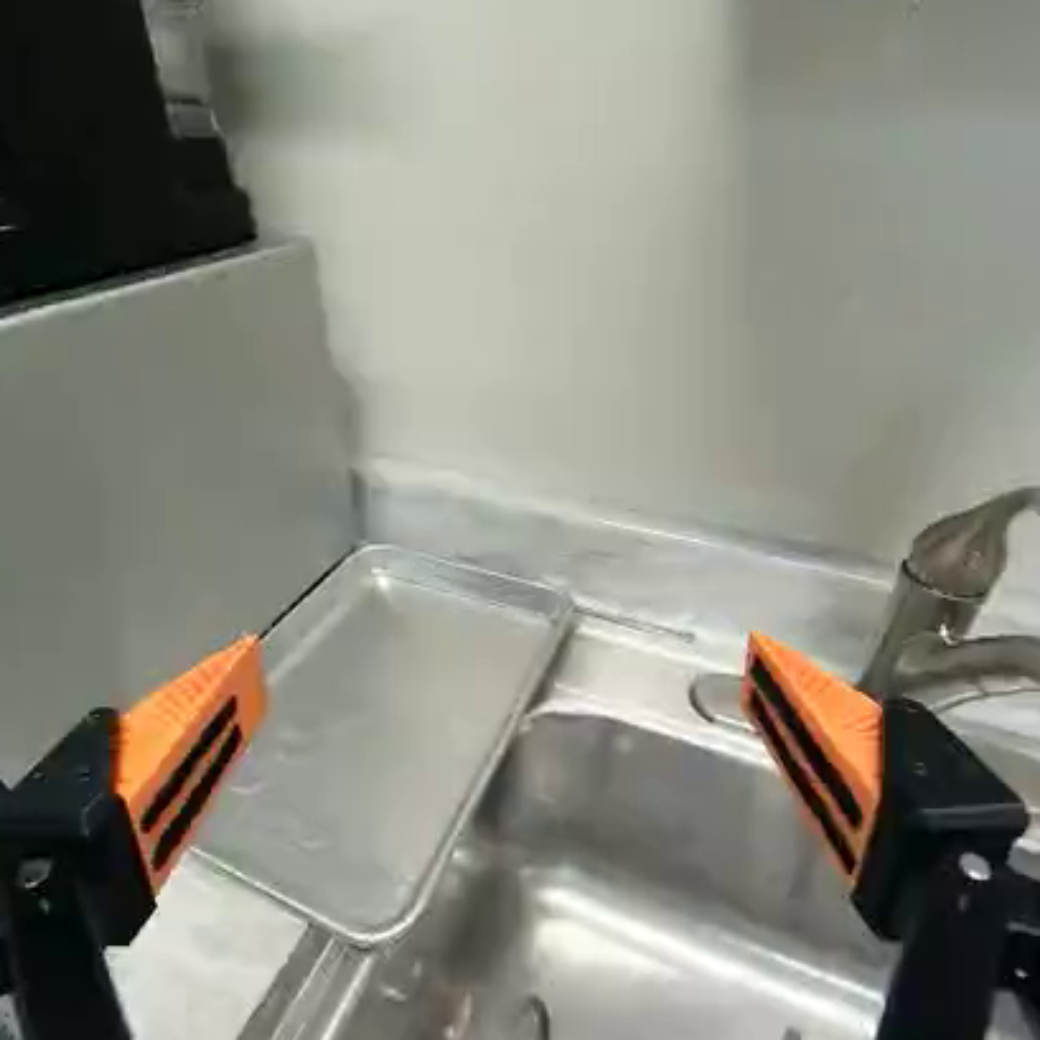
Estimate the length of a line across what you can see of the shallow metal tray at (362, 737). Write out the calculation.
True size: about 31.9 cm
Edges: (279, 899), (452, 564)
Size in the image = sqrt((452 - 279)^2 + (899 - 564)^2) = 377 px
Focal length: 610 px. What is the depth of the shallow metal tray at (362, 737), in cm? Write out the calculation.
Depth = focal length * true size / size in the image = 610 * 31.9 / 377 = 51.6 cm
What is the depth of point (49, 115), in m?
0.32
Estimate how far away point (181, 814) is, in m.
0.14
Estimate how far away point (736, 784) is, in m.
0.46
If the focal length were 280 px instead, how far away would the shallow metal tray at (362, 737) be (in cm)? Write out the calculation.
Depth = focal length * true size / size in the image = 280 * 31.9 / 377 = 23.7 cm
